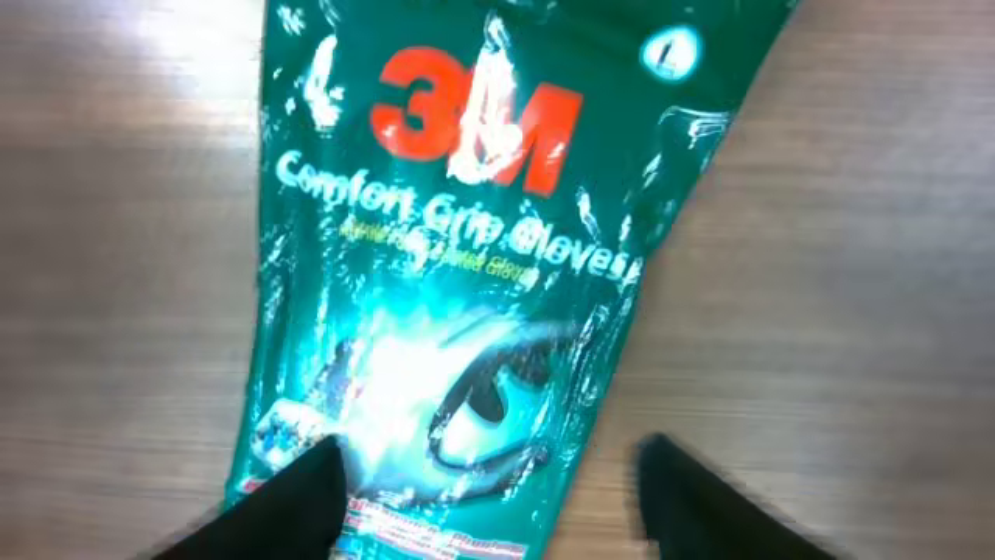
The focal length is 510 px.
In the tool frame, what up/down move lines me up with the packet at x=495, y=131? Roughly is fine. Go 0.05 meters up.
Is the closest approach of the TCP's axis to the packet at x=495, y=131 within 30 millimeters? nope
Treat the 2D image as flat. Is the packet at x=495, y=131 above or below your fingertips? The packet at x=495, y=131 appears above the fingertips in the 2D image.
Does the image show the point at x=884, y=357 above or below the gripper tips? In the image, the point at x=884, y=357 is above the gripper tips.
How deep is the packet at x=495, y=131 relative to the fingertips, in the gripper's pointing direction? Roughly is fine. Something like 0.08 meters.
